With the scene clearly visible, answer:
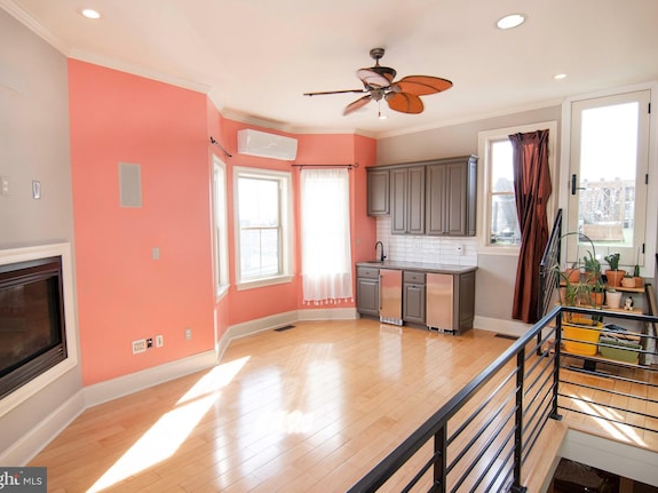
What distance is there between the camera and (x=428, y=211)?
551 centimetres

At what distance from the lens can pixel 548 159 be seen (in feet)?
15.1

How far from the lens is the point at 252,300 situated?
209 inches

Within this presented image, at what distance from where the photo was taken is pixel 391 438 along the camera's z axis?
2727mm

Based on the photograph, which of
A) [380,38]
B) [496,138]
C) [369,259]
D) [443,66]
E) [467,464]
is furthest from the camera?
[369,259]

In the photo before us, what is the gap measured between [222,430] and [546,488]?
2.25m

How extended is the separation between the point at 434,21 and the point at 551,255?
9.86ft

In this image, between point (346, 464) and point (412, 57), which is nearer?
point (346, 464)

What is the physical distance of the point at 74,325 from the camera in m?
3.15

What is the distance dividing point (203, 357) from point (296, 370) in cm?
101

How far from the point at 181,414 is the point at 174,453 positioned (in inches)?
21.2

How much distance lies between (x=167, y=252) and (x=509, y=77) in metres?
3.81

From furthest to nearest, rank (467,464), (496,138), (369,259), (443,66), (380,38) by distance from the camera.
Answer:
(369,259) > (496,138) > (443,66) > (380,38) > (467,464)

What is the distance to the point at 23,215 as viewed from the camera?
259 centimetres

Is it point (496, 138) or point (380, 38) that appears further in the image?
point (496, 138)

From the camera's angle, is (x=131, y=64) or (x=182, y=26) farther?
(x=131, y=64)

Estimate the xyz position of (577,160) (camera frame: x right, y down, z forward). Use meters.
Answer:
(2.90, -1.00, 4.41)

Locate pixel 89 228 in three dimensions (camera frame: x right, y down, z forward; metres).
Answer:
(-2.02, -0.15, 3.24)

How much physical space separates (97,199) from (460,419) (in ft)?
11.5

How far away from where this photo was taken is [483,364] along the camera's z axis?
4.06m

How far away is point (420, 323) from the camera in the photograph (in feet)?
17.5

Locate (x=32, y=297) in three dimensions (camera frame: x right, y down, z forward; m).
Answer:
(-2.11, 0.37, 2.74)

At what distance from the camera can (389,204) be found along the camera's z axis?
19.4 feet
